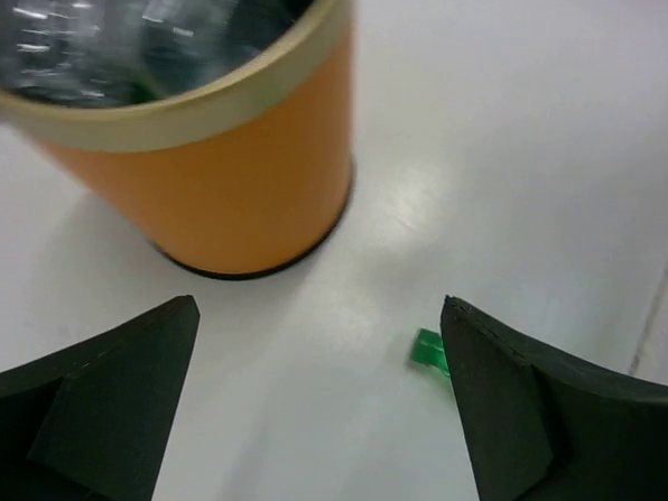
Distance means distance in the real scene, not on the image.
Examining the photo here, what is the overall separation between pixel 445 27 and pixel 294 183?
34.8 centimetres

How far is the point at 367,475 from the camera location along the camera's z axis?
373mm

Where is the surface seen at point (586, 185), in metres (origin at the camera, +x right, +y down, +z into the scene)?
(0.262, -0.067, 0.452)

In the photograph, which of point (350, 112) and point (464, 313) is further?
point (350, 112)

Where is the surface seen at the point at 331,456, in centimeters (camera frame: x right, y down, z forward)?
(-0.2, 17.9, 37.8)

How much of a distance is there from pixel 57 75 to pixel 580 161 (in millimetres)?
466

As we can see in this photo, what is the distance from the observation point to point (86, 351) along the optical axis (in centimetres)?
9.6

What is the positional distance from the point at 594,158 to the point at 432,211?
18.7 centimetres

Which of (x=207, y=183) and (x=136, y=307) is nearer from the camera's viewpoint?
(x=207, y=183)

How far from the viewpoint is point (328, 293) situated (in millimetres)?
422

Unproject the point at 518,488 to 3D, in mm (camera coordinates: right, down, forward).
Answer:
(37, 48, 87)

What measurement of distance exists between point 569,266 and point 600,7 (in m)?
0.334

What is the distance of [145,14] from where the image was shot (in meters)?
0.211

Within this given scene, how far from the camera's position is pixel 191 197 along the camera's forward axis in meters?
0.256

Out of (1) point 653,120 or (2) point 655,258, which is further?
(1) point 653,120

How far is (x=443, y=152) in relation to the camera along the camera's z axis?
46.5 cm

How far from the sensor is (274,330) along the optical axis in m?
0.412

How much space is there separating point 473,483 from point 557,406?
0.356 m

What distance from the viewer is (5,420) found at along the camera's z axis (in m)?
0.065

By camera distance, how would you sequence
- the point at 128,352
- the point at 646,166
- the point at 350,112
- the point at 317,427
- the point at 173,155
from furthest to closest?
the point at 646,166 > the point at 317,427 > the point at 350,112 > the point at 173,155 > the point at 128,352

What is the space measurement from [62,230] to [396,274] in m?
0.341

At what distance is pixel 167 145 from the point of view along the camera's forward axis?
202 mm

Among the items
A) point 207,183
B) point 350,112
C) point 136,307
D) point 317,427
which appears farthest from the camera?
point 136,307
